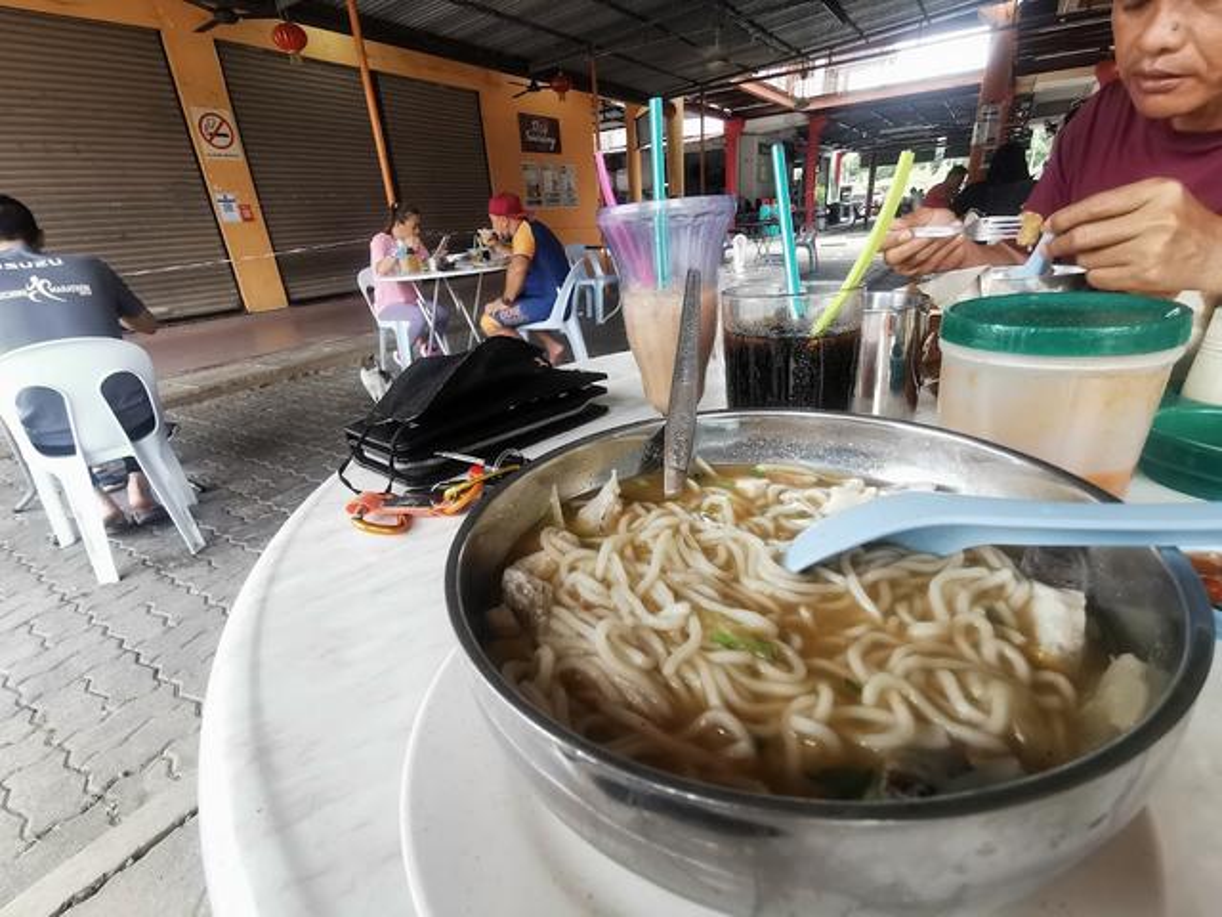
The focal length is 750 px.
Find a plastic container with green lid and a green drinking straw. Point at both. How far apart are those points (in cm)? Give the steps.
Plastic container with green lid: at (1062, 375), depth ~ 34.7 cm
Green drinking straw: at (659, 193), depth ~ 47.2 cm
Difference in the image plane ~ 22.0 cm
Depth difference = 47.2 - 34.7 = 12.5 cm
Straight-line distance = sqrt(difference in the image plane**2 + depth difference**2) = sqrt(22.0**2 + 12.5**2) = 25.3 cm
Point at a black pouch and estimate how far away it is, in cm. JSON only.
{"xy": [468, 411], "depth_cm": 48.0}
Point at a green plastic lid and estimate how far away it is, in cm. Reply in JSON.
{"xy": [1068, 323], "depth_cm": 36.5}
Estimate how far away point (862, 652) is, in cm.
27.9
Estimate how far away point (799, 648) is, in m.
0.29
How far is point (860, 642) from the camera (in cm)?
28.0
